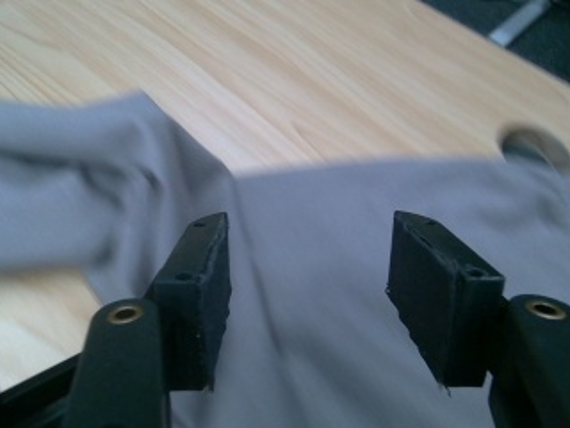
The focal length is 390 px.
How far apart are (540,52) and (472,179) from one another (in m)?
1.541

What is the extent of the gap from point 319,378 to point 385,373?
3.1cm

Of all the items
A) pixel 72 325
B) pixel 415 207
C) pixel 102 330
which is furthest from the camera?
pixel 415 207

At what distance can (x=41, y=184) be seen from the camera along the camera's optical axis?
7.92 inches

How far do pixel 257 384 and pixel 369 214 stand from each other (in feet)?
0.351

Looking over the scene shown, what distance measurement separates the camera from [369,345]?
0.600 ft

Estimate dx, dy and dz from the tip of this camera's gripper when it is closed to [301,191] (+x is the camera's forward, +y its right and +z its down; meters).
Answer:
(0.108, 0.002, -0.019)

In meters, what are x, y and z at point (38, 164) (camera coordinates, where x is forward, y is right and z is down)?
(0.207, -0.134, -0.027)

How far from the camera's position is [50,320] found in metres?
0.170

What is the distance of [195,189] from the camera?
0.211m

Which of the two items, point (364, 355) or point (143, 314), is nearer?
point (143, 314)

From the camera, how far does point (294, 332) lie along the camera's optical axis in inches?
7.17

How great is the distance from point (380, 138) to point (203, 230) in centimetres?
17.9

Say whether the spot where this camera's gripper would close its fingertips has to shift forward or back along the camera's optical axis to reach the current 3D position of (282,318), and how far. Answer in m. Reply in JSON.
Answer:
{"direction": "forward", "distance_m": 0.072}

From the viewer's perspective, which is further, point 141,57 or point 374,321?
point 141,57

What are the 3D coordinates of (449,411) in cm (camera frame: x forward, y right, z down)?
(17.4, 7.4, 8.8)

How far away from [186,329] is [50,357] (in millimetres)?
129

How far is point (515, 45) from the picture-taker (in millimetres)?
1419

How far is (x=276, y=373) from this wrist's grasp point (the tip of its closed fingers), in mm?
89

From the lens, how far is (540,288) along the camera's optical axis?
21.0 centimetres

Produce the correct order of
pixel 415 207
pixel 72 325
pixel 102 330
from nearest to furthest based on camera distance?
pixel 102 330 → pixel 72 325 → pixel 415 207

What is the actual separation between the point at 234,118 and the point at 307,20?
116 mm

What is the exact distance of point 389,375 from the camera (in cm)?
17.8

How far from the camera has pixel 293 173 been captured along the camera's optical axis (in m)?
0.225

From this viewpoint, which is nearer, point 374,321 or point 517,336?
point 517,336

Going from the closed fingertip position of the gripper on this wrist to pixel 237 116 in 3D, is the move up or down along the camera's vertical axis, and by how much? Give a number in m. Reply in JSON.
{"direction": "up", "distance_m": 0.067}

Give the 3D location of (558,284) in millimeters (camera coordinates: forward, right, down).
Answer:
(213, 150, 39)
